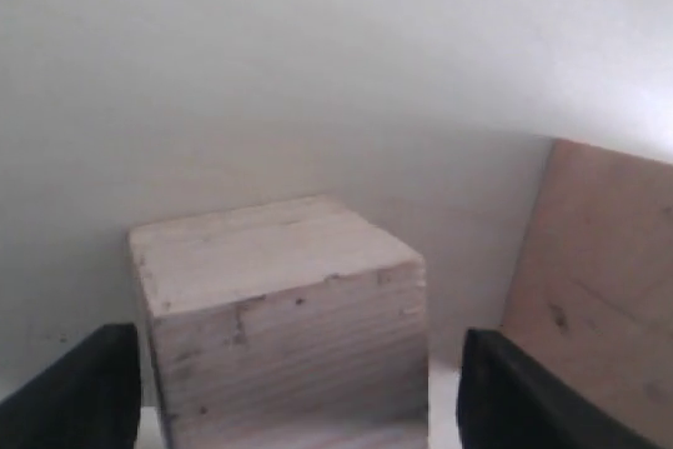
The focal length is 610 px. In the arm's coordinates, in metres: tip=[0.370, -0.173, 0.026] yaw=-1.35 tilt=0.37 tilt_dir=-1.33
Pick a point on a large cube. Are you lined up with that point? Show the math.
Large cube: at (285, 308)
Where the gripper would land: (309, 372)
Offset right in the picture ≈ -0.007 m
Offset up in the picture ≈ 0.019 m
Picture right, in the arm's axes = (cos(yaw), sin(yaw)) = (cos(-1.35), sin(-1.35)) = (0.219, -0.976)
Picture up, in the arm's axes = (-sin(yaw), cos(yaw)) = (0.976, 0.219)
Move = offset right · picture right + offset up · picture up = -0.007 · (0.219, -0.976) + 0.019 · (0.976, 0.219) = (0.017, 0.011) m
Target = tip + move = (0.370, -0.173) + (0.017, 0.011) = (0.387, -0.162) m
Length of the move = √(0.017² + 0.011²) = 0.02025 m
Lined up (within 0.02 m)? 0.02025 ≥ 0.02, so no
